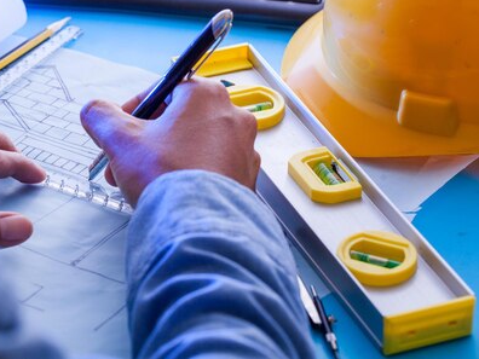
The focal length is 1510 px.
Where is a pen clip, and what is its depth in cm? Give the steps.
Pixel: (208, 52)
Edge pixels: (185, 80), (231, 23)
Size in the image = sqrt((231 - 185)**2 + (80 - 23)**2) = 73 px
Real size ~ 4.4 cm
Depth = focal length * real size / size in the image = 1510 * 4.4 / 73 = 91.0 cm
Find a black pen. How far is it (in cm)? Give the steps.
Pixel: (177, 74)
Edge pixels: (90, 179), (231, 12)
Size in the image = sqrt((231 - 90)**2 + (179 - 12)**2) = 219 px
Real size ~ 13.0 cm
Depth = focal length * real size / size in the image = 1510 * 13.0 / 219 = 89.6 cm
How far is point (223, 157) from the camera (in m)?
0.83
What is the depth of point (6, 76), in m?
1.02
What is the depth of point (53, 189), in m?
0.91
